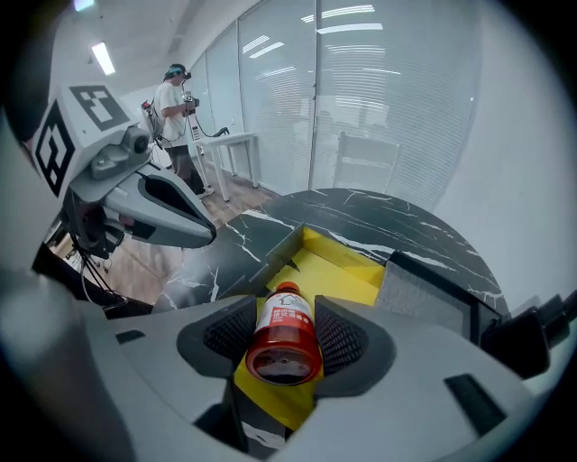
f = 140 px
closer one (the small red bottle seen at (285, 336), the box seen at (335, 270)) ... small red bottle
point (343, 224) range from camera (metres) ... 0.279
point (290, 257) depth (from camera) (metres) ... 0.210
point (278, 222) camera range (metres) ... 0.285
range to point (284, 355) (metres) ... 0.063
